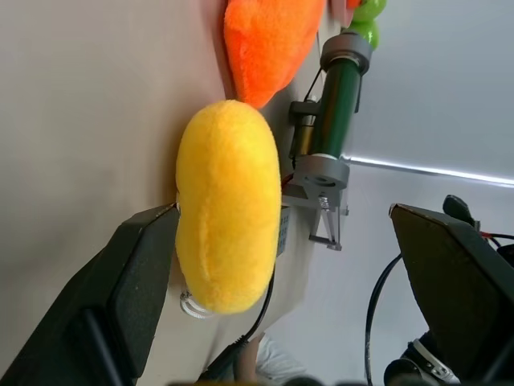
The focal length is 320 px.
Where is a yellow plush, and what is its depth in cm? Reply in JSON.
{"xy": [227, 161], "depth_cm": 12.0}
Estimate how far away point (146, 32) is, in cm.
11.0
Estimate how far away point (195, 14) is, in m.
0.14
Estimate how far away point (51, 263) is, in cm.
8.9
